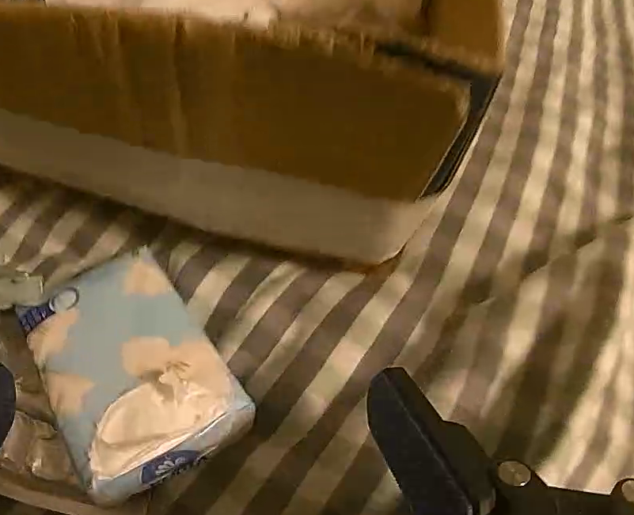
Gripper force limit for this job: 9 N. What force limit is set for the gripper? 9 N
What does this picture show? An open cardboard box and a light blue tissue pack with pale shapes on it lie on striped fabric, with part of a dark gripper at the lower right.
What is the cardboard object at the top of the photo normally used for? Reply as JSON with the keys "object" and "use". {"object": "cardboard box", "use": "storing or carrying things"}
For the spot at [1, 181] and the tissue pack at [137, 376], which is farther from the camera? the spot at [1, 181]
I want the depth gap: how far behind the spot at [172, 490] is the spot at [298, 312]? A rough figure will do. around 37 millimetres
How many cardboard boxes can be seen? There is one cardboard box.
Straight-line distance, the spot at [172, 490] to the tissue pack at [137, 376]? A rough figure will do. around 37 millimetres
